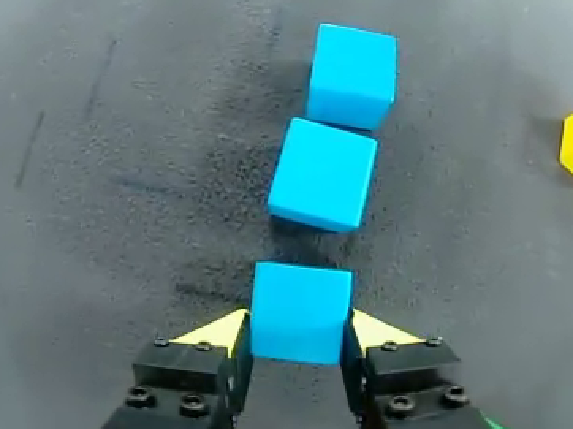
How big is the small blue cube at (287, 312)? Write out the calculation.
Actual span ≈ 2.8 cm
Endpoints: (250, 308), (345, 319)
Span in the image = √((345 − 250)² + (319 − 308)²) = 96 px
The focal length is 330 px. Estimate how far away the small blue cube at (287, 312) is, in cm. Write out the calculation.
Distance = focal length × actual span / span in the image = 330 × 2.8 / 96 = 9.6 cm
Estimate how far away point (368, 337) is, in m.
0.083
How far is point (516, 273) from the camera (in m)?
0.130
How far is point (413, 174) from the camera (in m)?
0.137
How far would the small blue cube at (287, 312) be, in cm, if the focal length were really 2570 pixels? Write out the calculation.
Distance = focal length × actual span / span in the image = 2570 × 2.8 / 96 = 75.0 cm
